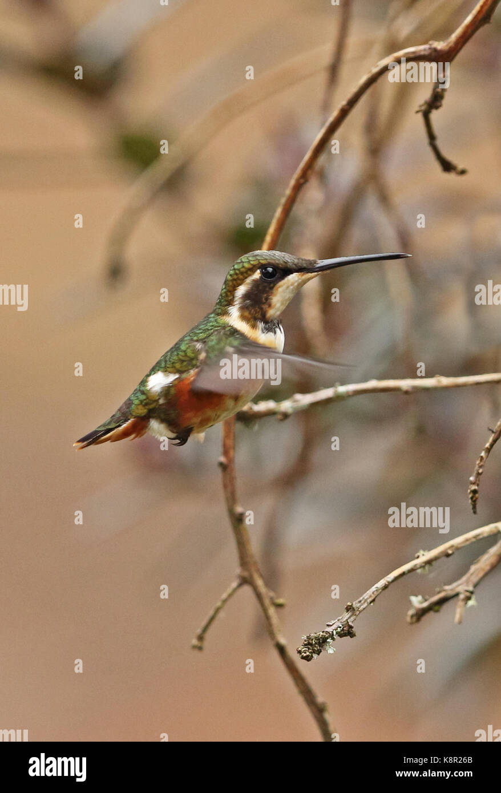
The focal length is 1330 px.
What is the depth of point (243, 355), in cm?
25.0
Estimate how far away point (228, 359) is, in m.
0.26
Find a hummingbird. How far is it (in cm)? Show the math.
Pixel: (207, 343)
Edge pixels: (79, 448), (404, 253)
Size in the image = √((404 − 79)² + (448 − 253)²) = 379 px
Physical size ≈ 7.6 cm
Distance from the camera = focal length × physical size / size in the image = 1330 × 7.6 / 379 = 26.7 cm
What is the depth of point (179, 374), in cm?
27.1
